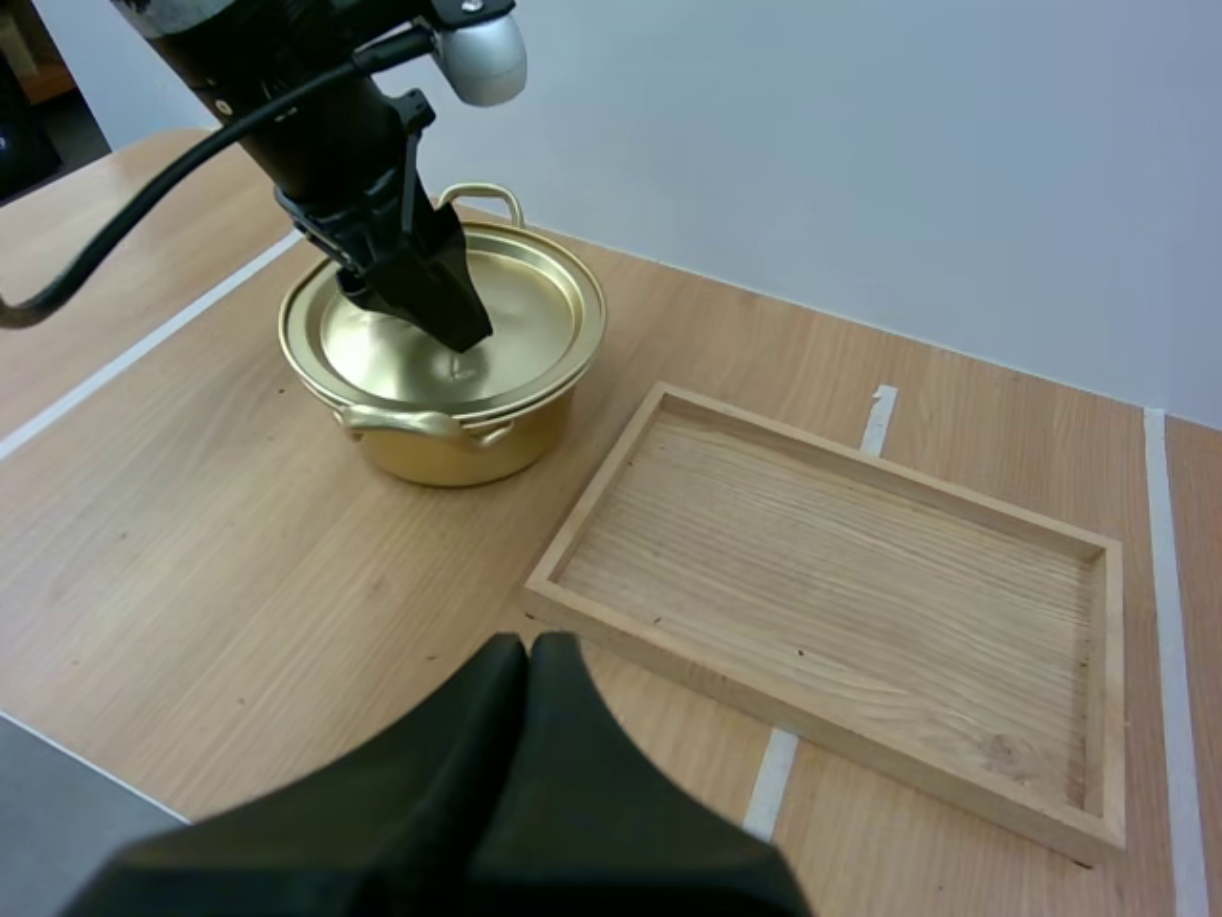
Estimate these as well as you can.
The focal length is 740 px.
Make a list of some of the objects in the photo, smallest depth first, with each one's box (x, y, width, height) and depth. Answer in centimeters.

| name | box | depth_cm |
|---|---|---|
| gold pot | [281, 183, 324, 304] | 31.9 |
| wooden tray | [529, 386, 596, 478] | 34.9 |

